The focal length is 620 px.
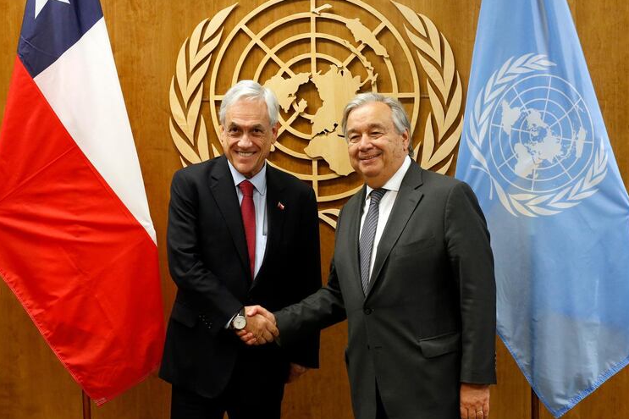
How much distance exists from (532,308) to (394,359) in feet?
2.42

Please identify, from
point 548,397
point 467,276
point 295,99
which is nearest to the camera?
point 467,276

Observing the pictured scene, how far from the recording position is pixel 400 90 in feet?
8.91

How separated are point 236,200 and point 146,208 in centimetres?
46

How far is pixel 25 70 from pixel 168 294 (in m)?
1.08

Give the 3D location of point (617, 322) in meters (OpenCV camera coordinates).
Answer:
(1.06, 0.39, 2.19)

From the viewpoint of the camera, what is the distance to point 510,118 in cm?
227

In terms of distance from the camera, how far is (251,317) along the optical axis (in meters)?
2.01

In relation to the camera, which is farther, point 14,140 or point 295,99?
point 295,99

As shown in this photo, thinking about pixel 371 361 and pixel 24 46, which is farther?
pixel 24 46

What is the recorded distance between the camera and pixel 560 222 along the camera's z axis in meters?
2.23

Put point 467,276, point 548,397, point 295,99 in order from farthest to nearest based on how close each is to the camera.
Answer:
point 295,99, point 548,397, point 467,276

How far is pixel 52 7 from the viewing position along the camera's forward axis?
2.28 m

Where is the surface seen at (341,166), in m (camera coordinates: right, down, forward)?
(0.12, -0.19, 2.67)

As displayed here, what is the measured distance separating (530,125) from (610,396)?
137cm

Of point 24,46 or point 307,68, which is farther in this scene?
point 307,68

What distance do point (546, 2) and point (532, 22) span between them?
83mm

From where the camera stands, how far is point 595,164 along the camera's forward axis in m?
2.21

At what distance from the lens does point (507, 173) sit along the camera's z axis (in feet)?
7.43

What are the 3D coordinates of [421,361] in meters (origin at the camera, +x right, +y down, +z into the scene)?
(0.30, 0.42, 1.73)

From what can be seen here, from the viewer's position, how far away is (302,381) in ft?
9.08

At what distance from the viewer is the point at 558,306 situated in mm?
2216

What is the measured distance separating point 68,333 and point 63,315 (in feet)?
0.23
